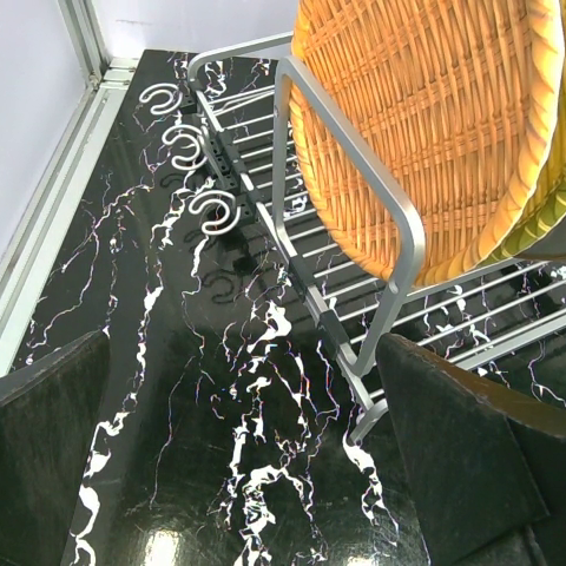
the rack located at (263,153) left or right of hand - Right.
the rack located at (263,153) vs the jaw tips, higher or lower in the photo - Higher.
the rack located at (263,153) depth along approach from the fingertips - 39 cm.
